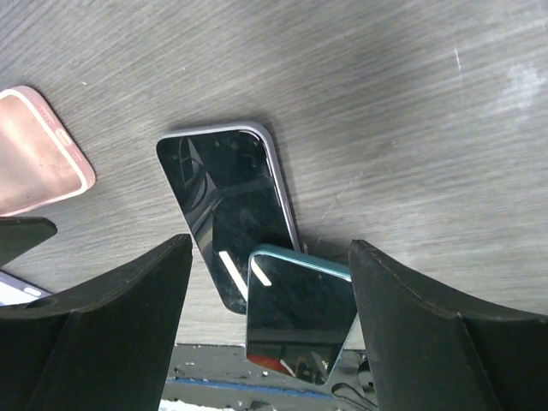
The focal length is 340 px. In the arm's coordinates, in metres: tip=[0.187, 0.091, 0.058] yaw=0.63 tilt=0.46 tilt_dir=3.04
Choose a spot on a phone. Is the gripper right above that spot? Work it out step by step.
Phone: at (221, 169)
Where the gripper would land: (300, 194)
Error right in the image: about -0.041 m
Error up in the image: about 0.013 m
Image right, in the arm's axes = (cos(yaw), sin(yaw)) = (cos(0.63), sin(0.63)) = (0.808, 0.589)
Image up, in the arm's axes = (-sin(yaw), cos(yaw)) = (-0.589, 0.808)
Move = error right * image right + error up * image up = -0.041 * (0.808, 0.589) + 0.013 * (-0.589, 0.808) = (-0.041, -0.014) m
Goal = tip + move = (0.187, 0.091) + (-0.041, -0.014) = (0.146, 0.077) m
Length of the move = sqrt((-0.041)^2 + (-0.014)^2) = 0.043 m
Lined up (within 0.02 m)? 0.043 >= 0.02, so no
